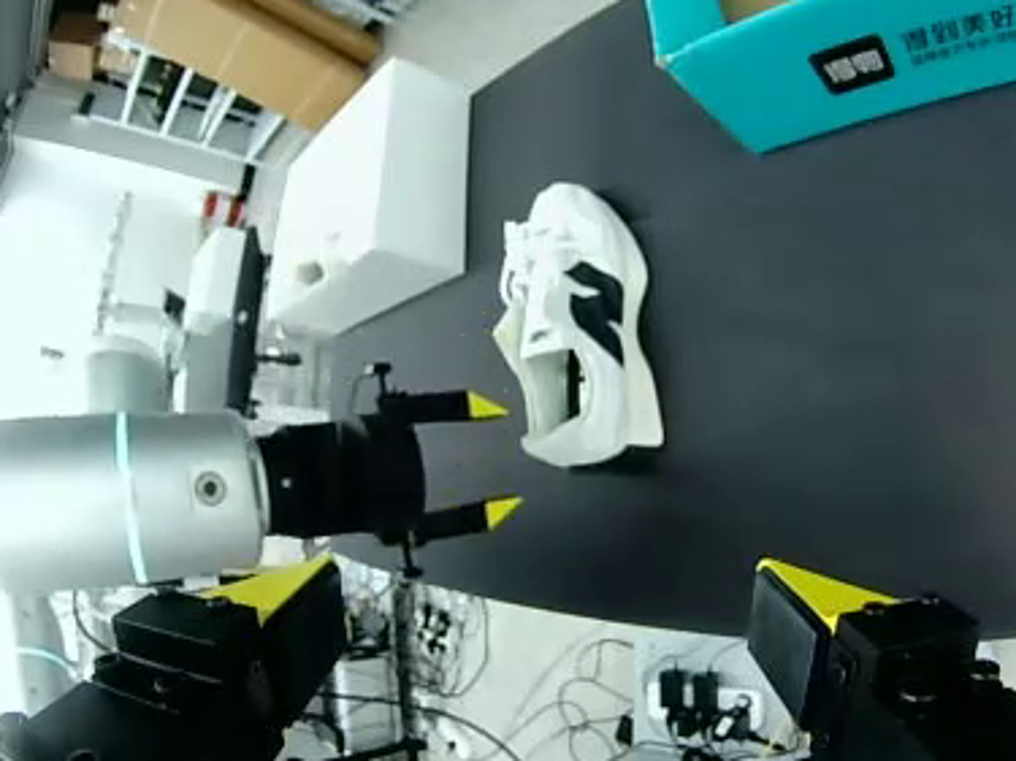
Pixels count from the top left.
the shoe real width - 0.13 meters
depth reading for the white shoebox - 0.65 meters
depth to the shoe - 0.50 meters
